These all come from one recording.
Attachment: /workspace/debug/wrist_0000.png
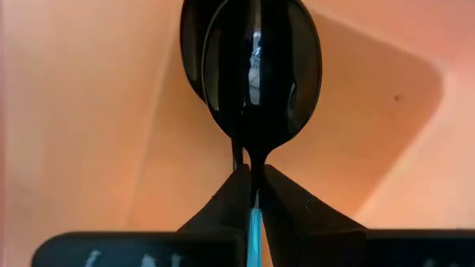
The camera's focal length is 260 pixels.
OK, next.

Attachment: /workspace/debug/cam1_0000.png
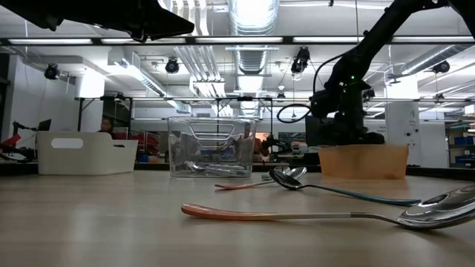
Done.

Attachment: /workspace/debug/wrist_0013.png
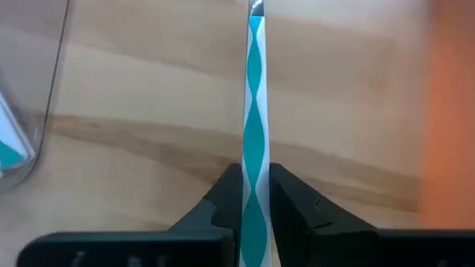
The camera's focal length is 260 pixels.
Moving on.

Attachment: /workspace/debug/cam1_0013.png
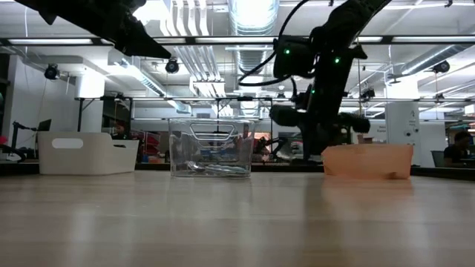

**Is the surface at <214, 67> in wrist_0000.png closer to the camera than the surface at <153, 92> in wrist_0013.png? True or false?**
true

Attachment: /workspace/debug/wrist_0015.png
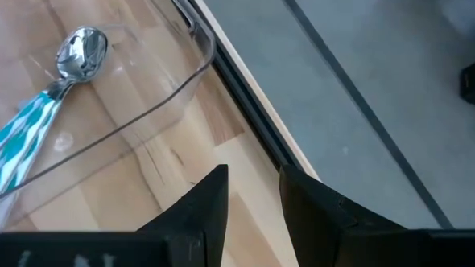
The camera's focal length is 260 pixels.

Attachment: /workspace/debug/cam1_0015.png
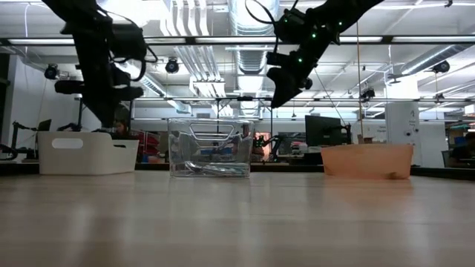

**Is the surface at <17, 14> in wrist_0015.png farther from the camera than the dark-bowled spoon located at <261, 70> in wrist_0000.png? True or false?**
true

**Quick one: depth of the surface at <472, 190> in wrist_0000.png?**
approx. 117 millimetres

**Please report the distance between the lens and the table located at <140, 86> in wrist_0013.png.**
approx. 155 millimetres

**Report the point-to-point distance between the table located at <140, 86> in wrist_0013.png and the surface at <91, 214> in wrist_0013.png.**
approx. 79 millimetres

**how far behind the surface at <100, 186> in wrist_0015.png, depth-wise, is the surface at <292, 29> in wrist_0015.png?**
approx. 1333 millimetres

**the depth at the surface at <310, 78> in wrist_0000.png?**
approx. 91 millimetres

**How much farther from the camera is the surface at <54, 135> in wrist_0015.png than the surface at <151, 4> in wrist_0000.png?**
154 millimetres

